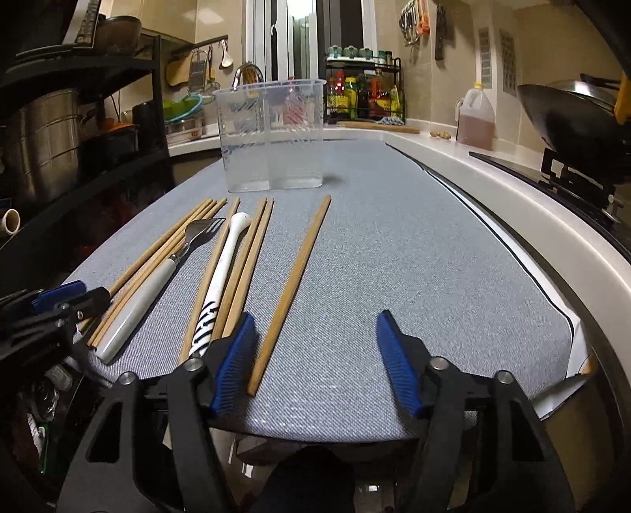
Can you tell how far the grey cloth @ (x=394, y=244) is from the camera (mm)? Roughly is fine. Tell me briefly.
I'd say 195 mm.
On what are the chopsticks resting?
On the grey surface
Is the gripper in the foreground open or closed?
Open
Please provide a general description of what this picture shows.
The picture shows a kitchen viewed past black gripper fingers with blue pads, with chopsticks, a fork, a white utensil with a striped handle and a clear plastic container on a grey surface.
